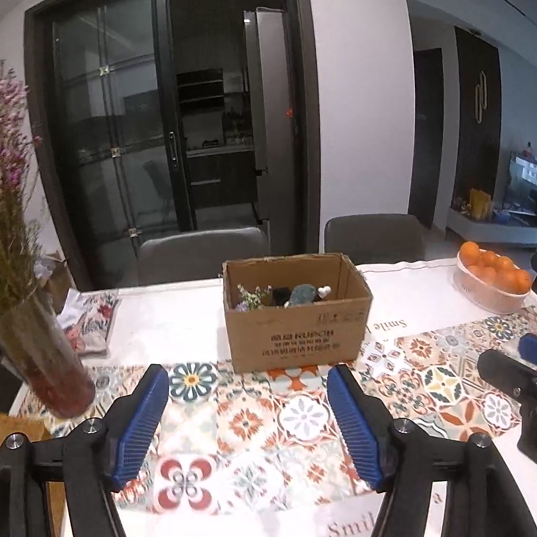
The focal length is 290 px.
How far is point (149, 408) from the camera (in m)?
0.098
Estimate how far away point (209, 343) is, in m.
0.586
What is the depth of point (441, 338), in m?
0.526
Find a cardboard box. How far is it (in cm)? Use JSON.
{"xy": [320, 332], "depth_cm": 45.9}
